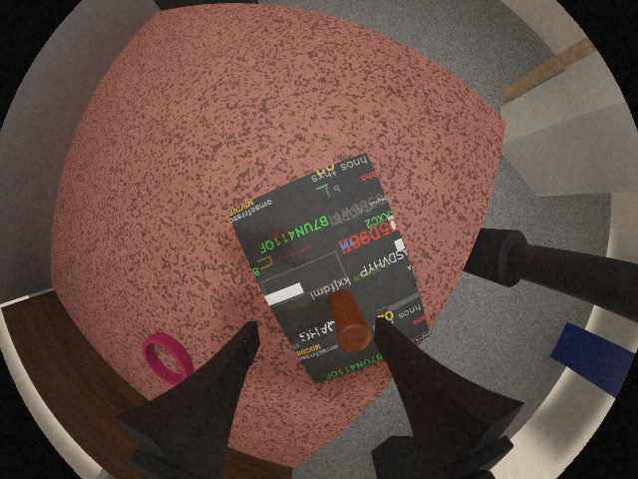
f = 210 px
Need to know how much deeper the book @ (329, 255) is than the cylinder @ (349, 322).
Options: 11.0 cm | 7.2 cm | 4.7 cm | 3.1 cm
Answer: 7.2 cm
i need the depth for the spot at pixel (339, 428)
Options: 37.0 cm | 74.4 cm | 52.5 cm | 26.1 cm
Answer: 26.1 cm
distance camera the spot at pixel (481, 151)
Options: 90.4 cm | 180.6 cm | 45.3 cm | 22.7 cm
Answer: 22.7 cm
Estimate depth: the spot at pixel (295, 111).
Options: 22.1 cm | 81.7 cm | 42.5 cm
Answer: 22.1 cm
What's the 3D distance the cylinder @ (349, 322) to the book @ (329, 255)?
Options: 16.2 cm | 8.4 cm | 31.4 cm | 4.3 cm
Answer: 8.4 cm
